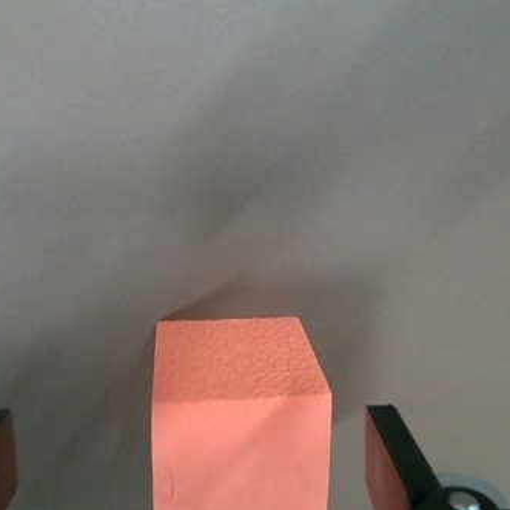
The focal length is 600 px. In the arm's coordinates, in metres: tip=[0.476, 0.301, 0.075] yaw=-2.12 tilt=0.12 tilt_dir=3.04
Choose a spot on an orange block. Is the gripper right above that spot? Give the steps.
Orange block: at (239, 387)
Going straight down, the gripper lands at: (192, 381)
Gap right in the image ≈ 0.014 m
Gap up in the image ≈ -0.004 m
Image right, in the arm's axes = (cos(yaw), sin(yaw)) = (cos(-2.12), sin(-2.12)) = (-0.522, -0.853)
Image up, in the arm's axes = (-sin(yaw), cos(yaw)) = (0.853, -0.522)
Move = gap right · image right + gap up · image up = 0.014 · (-0.522, -0.853) + (-0.004) · (0.853, -0.522) = (-0.011, -0.010) m
New position = tip + move = (0.476, 0.301) + (-0.011, -0.010) = (0.465, 0.291) m
Length of the move = √((-0.011)² + (-0.010)²) = 0.015 m
Lined up (within 0.02 m)? 0.015 < 0.02, so yes
